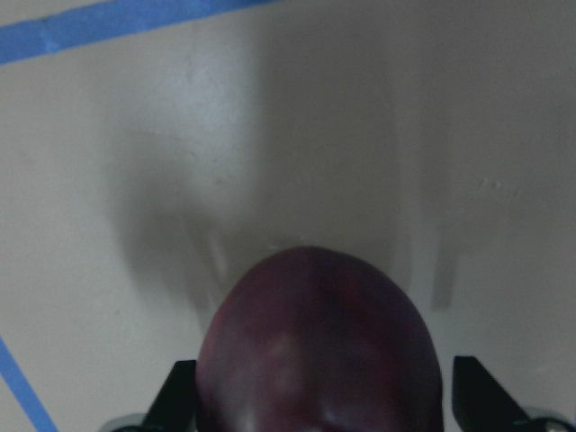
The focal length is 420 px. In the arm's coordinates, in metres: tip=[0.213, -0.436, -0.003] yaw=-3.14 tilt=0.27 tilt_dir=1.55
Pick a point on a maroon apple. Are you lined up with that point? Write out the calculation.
Maroon apple: pixel (317, 346)
Where the gripper would land: (321, 357)
Offset right in the picture ≈ -0.004 m
Offset up in the picture ≈ 0.037 m
Picture right, in the arm's axes = (cos(yaw), sin(yaw)) = (cos(-3.14), sin(-3.14)) = (-1.000, -0.002)
Picture up, in the arm's axes = (-sin(yaw), cos(yaw)) = (0.002, -1.000)
Move = offset right · picture right + offset up · picture up = -0.004 · (-1.000, -0.002) + 0.037 · (0.002, -1.000) = (0.004, -0.037) m
Goal = tip + move = (0.213, -0.436) + (0.004, -0.037) = (0.217, -0.473) m
Distance to move = √(0.004² + (-0.037)²) = 0.037 m
Lined up (within 0.02 m)? 0.037 ≥ 0.02, so no
